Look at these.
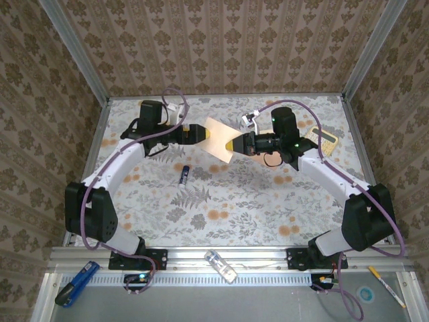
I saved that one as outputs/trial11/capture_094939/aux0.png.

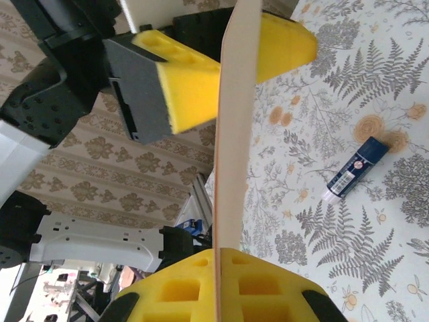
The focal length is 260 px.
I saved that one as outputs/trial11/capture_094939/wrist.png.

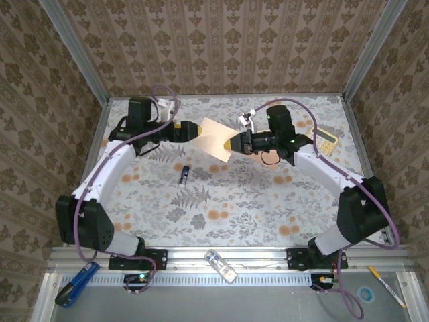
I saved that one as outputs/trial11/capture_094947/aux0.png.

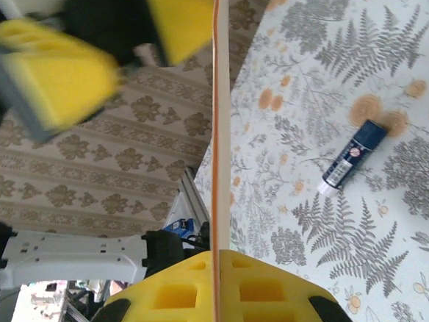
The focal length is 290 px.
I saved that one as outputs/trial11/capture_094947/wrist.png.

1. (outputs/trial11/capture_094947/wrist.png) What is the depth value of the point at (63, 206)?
Depth: 0.743 m.
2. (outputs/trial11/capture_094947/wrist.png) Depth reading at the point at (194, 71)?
That's 0.683 m.
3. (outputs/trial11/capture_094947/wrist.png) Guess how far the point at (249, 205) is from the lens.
The camera is 0.501 m from the point at (249, 205).
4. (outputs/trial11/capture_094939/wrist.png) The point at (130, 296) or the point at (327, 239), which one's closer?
The point at (130, 296) is in front.
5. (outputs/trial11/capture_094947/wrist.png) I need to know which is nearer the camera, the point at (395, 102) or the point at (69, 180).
Should be the point at (395, 102).
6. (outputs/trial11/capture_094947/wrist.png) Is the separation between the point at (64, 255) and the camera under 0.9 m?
Yes
